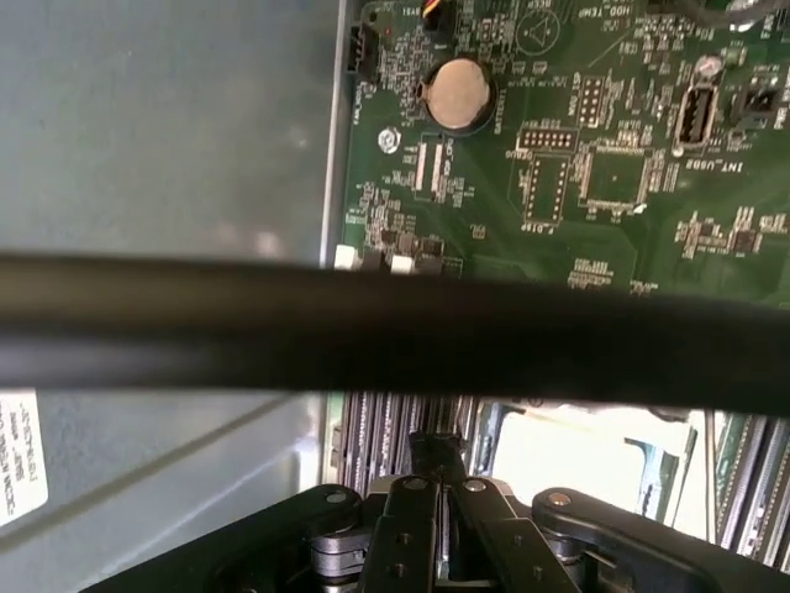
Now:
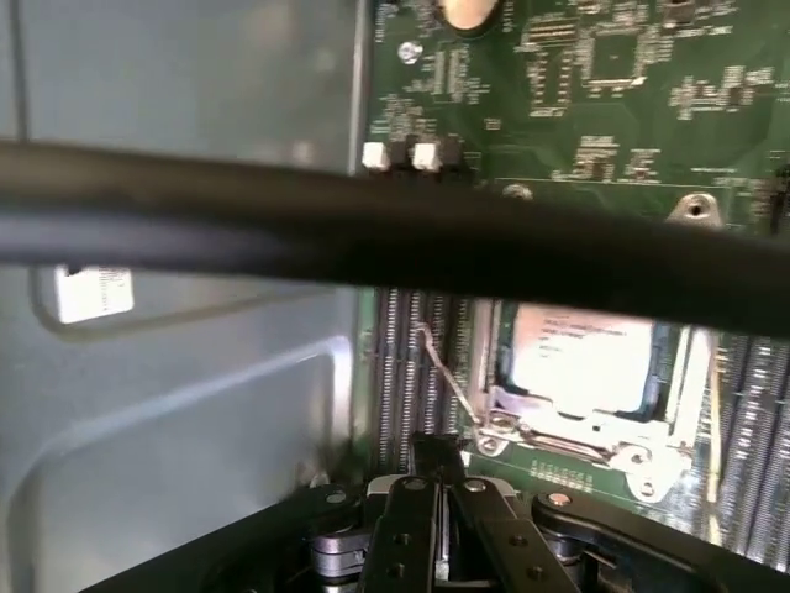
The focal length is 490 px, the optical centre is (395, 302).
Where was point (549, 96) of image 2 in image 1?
[540, 211]
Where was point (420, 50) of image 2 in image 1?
[401, 138]
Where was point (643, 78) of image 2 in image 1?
[644, 206]
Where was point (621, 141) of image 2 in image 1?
[617, 270]
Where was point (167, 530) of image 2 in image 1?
out of view
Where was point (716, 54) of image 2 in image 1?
[726, 193]
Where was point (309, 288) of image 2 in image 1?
[271, 399]
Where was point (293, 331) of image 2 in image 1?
[252, 448]
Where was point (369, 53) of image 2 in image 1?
[346, 135]
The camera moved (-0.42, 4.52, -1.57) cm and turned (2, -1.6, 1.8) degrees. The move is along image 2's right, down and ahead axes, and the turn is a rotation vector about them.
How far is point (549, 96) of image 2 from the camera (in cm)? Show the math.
In image 1: (540, 211)
Lens distortion: small
With the camera's turn undone = (540, 211) rotated by (-2, 1.6, -1.8) degrees = (551, 223)
Shift in y = 223 − 96 = 127 px
Pixels from centre = 223 − 302 = -79 px
Depth = (focal length × move down − pixels from centre × move ahead) / shift = (490 × 4.52 − (-79) × (-1.57)) / 127 = (2214.8 − 124.03) / 127 = 2090.77 / 127 = 16.5 cm
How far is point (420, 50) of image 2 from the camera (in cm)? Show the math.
In image 1: (401, 138)
Lens distortion: small
With the camera's turn undone = (401, 138) rotated by (-2, 1.6, -1.8) degrees = (410, 156)
Shift in y = 156 − 50 = 106 px
Pixels from centre = 156 − 302 = -146 px
Depth = (focal length × move down − pixels from centre × move ahead) / shift = (490 × 4.52 − (-146) × (-1.57)) / 106 = (2214.8 − 229.22) / 106 = 1985.58 / 106 = 18.7 cm
